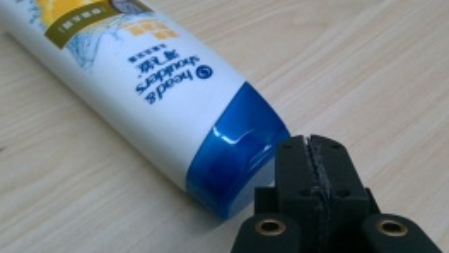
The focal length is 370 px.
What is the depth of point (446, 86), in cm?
22.8
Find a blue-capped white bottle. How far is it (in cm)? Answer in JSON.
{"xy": [152, 79], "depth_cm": 14.8}
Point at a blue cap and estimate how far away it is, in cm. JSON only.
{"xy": [231, 163], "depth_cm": 13.7}
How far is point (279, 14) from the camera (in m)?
0.244
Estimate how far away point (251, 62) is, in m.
0.214
